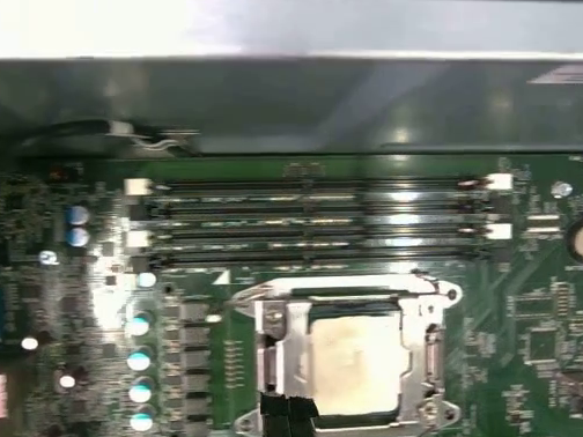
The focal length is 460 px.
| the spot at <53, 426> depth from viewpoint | 18.7 centimetres |
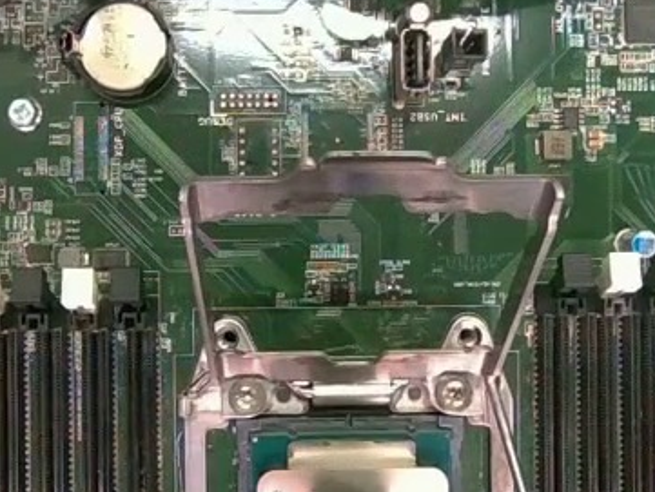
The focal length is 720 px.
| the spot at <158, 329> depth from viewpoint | 16.5 centimetres |
